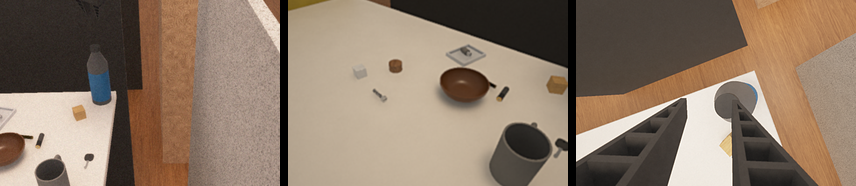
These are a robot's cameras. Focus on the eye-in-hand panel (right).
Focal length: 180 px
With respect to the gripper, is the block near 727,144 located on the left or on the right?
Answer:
Right.
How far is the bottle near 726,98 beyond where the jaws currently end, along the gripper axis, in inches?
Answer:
3.2in.
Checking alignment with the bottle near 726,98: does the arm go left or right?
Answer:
Right.
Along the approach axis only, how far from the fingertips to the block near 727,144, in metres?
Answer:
0.193m.
